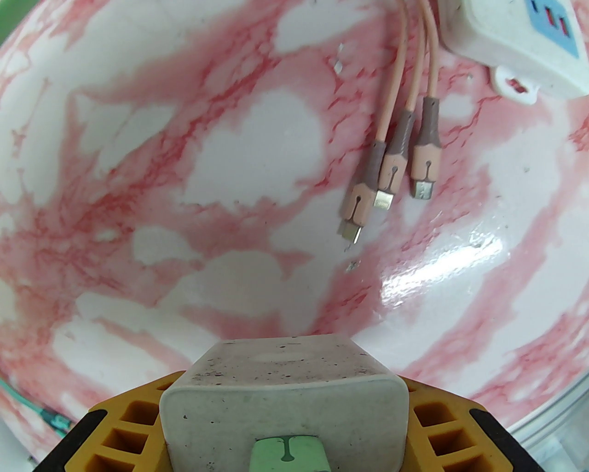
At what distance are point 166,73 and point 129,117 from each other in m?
0.03

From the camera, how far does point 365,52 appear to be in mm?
102

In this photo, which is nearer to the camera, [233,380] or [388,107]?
[233,380]

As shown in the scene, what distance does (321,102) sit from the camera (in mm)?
108

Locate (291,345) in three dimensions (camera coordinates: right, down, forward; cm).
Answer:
(0.2, 3.4, 9.4)

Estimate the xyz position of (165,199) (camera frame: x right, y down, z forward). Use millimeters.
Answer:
(-49, -15, 120)

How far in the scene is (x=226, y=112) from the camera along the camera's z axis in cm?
11.1

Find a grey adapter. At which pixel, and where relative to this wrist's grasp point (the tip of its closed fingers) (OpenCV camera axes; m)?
(285, 368), offset (0.005, -0.015, -0.023)

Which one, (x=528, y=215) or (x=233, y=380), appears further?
(x=528, y=215)

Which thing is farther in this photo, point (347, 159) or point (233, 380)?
point (347, 159)

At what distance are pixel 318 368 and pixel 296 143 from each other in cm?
7.9

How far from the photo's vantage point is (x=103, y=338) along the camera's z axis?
0.14 meters

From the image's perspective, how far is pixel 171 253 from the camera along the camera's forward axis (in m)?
0.12

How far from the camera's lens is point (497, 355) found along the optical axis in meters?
0.13

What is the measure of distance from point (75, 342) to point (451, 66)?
23.8 centimetres

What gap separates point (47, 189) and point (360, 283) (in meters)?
0.16

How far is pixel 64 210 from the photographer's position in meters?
0.12

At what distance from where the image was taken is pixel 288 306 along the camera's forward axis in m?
0.13
